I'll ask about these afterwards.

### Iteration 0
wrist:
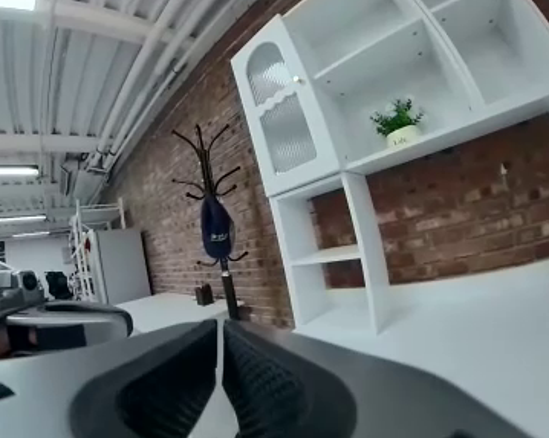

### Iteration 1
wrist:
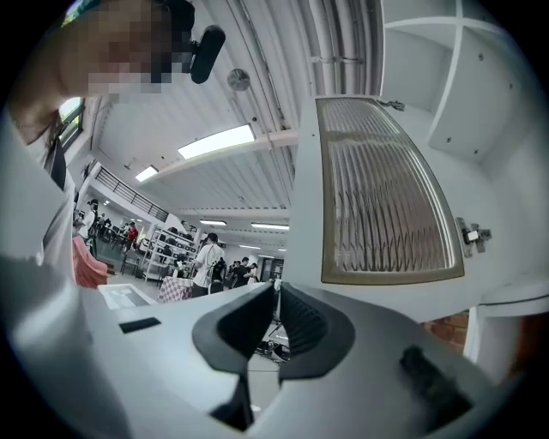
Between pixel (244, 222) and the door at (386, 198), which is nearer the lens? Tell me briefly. the door at (386, 198)
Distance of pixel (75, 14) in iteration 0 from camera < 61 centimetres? No
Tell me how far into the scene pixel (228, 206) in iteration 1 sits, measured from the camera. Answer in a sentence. Its depth is about 360.3 centimetres.
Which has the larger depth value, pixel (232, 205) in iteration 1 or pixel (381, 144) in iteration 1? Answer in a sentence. Pixel (232, 205) in iteration 1, it's more distant.
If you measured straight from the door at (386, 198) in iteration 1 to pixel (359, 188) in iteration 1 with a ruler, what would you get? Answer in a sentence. I get 4.5 centimetres.
